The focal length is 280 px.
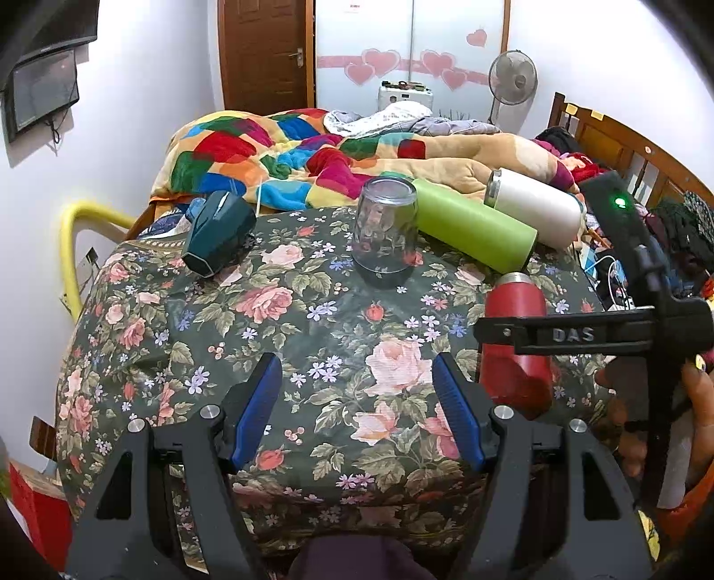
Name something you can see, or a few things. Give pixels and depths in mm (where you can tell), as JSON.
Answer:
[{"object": "inverted clear glass", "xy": [385, 227]}, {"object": "green bottle", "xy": [472, 227], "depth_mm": 275}]

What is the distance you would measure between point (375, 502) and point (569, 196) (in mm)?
416

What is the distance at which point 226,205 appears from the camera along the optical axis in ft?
0.904

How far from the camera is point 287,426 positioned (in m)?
0.187

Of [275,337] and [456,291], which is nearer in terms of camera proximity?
[275,337]

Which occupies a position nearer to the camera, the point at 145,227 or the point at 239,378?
the point at 239,378

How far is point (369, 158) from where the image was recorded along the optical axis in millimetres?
725

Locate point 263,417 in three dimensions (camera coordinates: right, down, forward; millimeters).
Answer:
(-35, 47, 88)

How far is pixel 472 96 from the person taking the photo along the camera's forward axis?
1698 mm

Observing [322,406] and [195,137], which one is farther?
[195,137]

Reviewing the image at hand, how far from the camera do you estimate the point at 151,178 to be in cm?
126.5

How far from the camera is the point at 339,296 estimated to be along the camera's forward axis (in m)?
0.271

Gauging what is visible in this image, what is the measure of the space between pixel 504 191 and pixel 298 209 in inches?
16.06

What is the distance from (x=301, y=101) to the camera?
217.0 centimetres

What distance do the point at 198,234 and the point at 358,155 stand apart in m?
0.600

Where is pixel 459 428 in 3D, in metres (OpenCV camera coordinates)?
(0.035, 0.049, 0.081)

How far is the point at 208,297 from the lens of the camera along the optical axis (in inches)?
10.65

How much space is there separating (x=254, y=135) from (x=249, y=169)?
21.5cm
